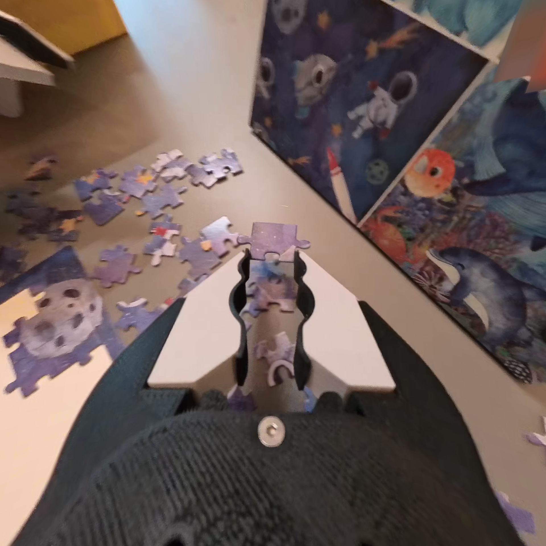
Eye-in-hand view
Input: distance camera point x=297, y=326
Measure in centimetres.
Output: about 17.4 cm
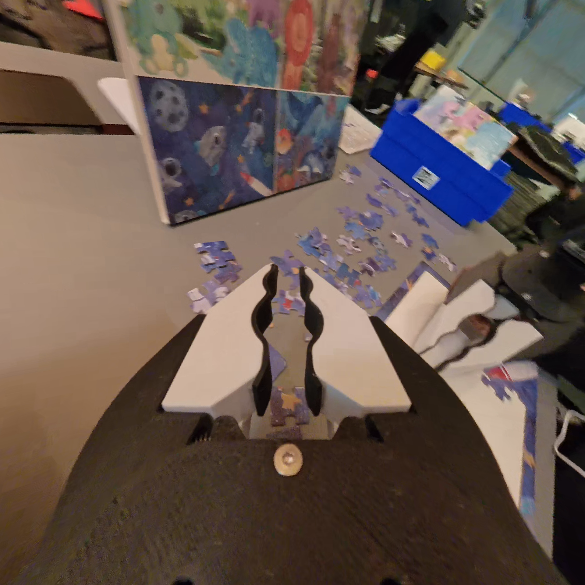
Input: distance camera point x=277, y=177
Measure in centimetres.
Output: about 32.0 cm
